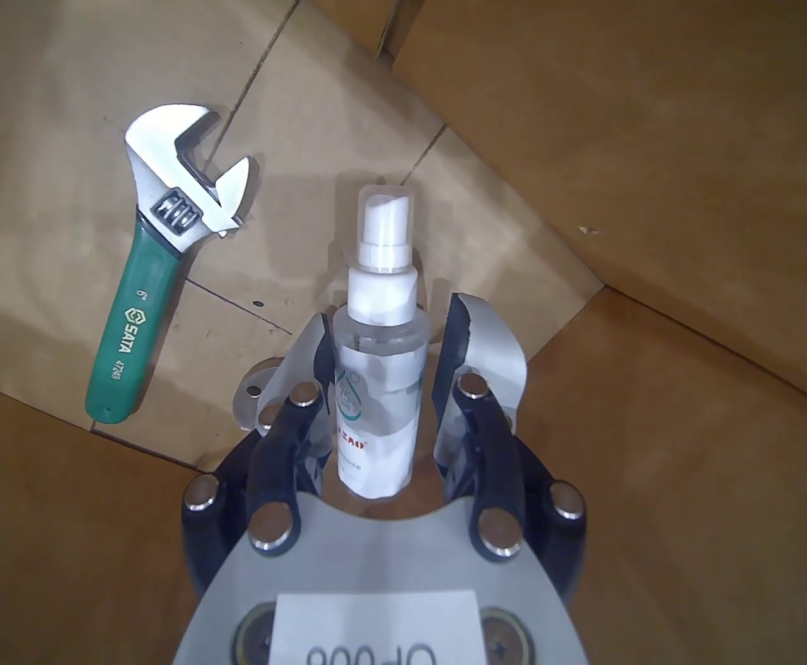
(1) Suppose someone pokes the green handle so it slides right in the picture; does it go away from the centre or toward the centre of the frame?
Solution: toward the centre
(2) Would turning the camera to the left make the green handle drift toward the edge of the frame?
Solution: no
